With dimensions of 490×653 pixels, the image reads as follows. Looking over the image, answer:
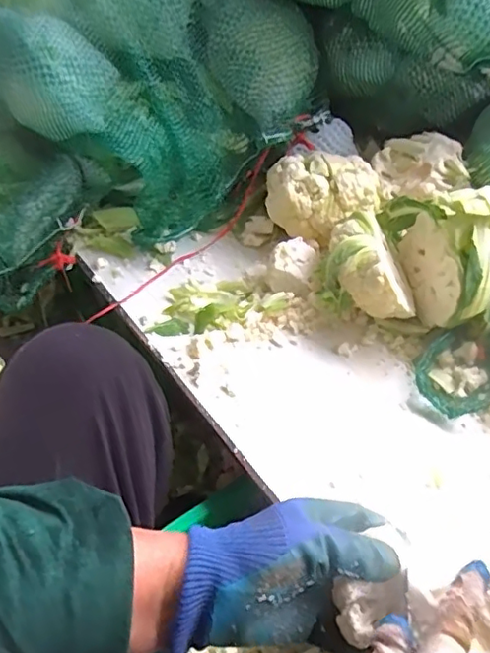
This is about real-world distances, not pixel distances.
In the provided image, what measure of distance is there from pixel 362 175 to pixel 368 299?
0.672 feet

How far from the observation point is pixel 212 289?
2.506 feet

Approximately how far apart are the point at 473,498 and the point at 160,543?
0.330 m

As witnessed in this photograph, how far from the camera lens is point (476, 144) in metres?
0.828

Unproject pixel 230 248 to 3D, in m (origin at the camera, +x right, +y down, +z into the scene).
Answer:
(-0.021, -0.112, 0.828)

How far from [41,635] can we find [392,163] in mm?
754

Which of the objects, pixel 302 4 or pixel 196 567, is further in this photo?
pixel 302 4

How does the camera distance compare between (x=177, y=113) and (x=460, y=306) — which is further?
(x=177, y=113)

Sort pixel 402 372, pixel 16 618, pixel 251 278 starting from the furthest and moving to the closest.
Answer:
1. pixel 251 278
2. pixel 402 372
3. pixel 16 618

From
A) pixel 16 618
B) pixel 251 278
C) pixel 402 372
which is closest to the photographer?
pixel 16 618

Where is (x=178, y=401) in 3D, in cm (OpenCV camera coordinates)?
(-11.6, 13.2, 102.4)

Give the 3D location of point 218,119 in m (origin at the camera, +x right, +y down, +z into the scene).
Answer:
(-0.038, -0.295, 0.814)

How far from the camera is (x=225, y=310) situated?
718 millimetres

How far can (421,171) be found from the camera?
2.673ft

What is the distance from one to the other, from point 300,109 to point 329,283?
0.948ft

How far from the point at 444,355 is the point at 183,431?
52.3 centimetres

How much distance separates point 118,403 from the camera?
518 millimetres

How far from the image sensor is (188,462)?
1036mm

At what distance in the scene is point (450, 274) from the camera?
646mm

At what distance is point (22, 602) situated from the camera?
33.5cm

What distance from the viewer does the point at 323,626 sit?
391 millimetres

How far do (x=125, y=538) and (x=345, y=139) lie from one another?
2.339 feet

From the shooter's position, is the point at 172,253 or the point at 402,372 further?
the point at 172,253
